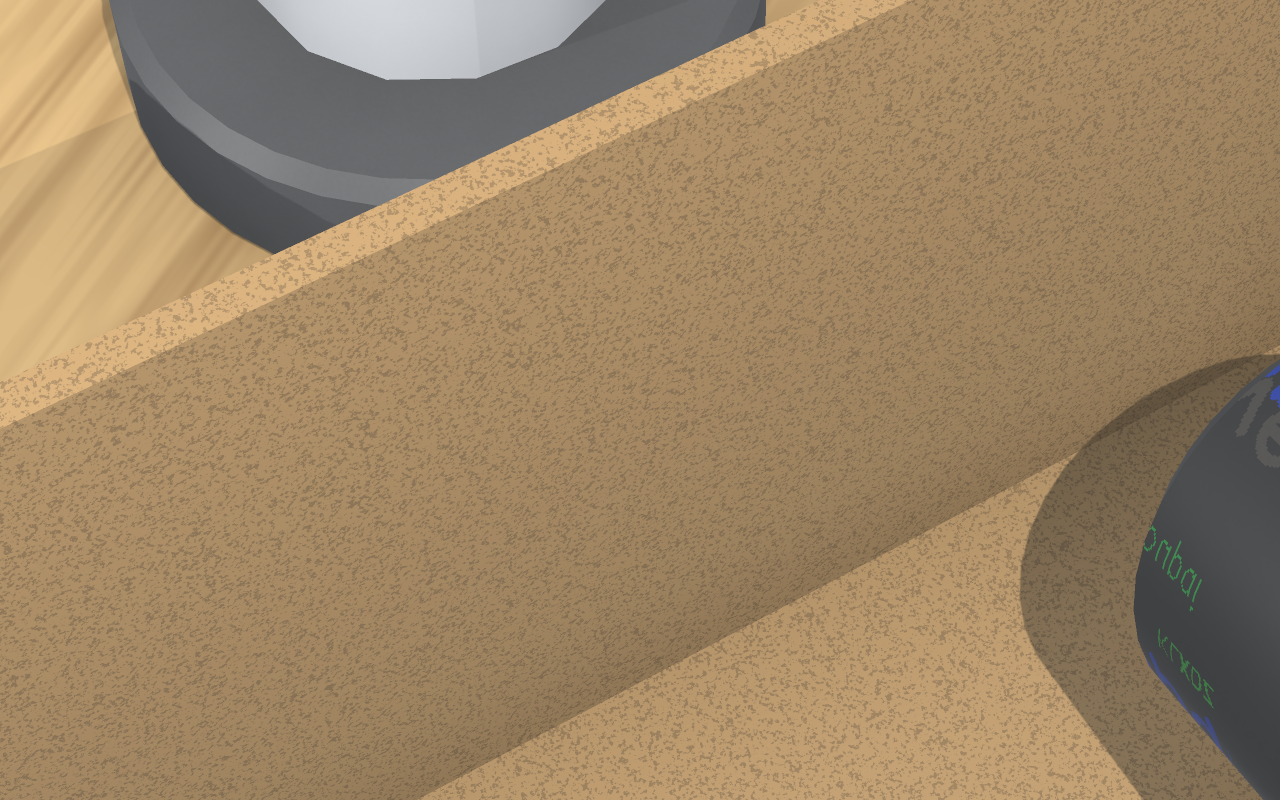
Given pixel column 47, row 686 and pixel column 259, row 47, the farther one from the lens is pixel column 259, row 47.
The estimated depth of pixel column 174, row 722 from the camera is 0.51 m.
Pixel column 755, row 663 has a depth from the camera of 0.59 m.
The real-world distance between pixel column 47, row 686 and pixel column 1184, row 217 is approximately 0.22 m.
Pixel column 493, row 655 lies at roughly 0.55 m from the camera.
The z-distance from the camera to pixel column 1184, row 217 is 0.56 m.
